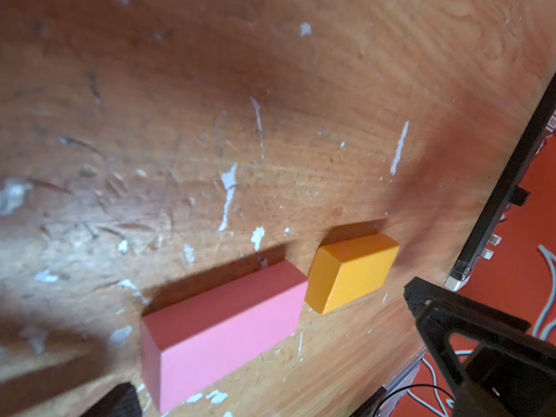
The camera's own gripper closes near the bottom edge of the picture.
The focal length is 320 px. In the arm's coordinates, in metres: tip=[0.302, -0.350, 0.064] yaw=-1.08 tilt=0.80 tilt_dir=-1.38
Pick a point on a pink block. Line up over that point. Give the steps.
Pink block: at (223, 332)
Going straight down, the gripper lands at: (240, 338)
Offset right in the image ≈ -0.005 m
Offset up in the image ≈ 0.008 m
Image right, in the arm's axes = (cos(yaw), sin(yaw)) = (cos(-1.08), sin(-1.08)) = (0.471, -0.882)
Image up, in the arm's axes = (-sin(yaw), cos(yaw)) = (0.882, 0.471)
Move = offset right · image right + offset up · image up = -0.005 · (0.471, -0.882) + 0.008 · (0.882, 0.471) = (0.005, 0.008) m
Goal = tip + move = (0.302, -0.350) + (0.005, 0.008) = (0.307, -0.342) m
Length of the move = √(0.005² + 0.008²) = 0.009 m
Lined up before the move (within 0.02 m)? 0.009 < 0.02, so yes
